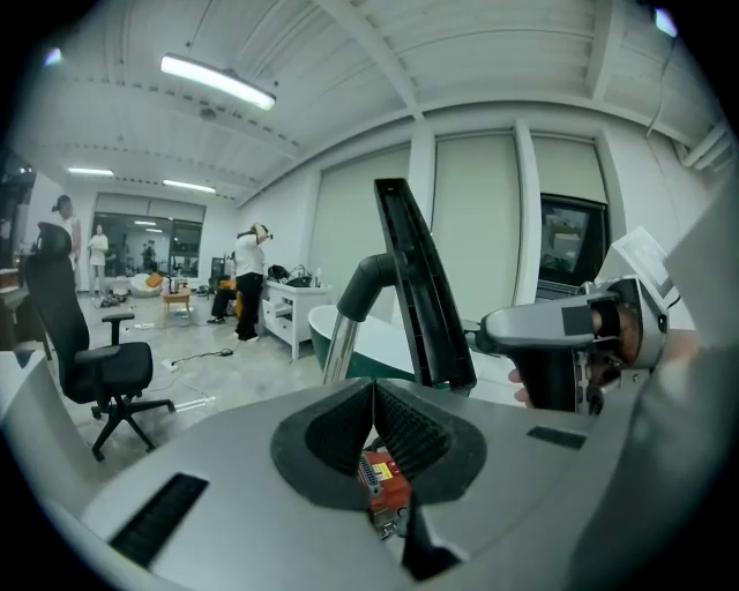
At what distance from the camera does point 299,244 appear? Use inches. 92.1 in.
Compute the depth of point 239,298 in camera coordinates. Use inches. 85.2 in.
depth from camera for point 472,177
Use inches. 50.3 in.
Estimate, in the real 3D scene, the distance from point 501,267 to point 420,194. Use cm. 93.3 cm.
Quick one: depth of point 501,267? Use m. 1.209 m.
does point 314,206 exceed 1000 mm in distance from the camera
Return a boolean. True
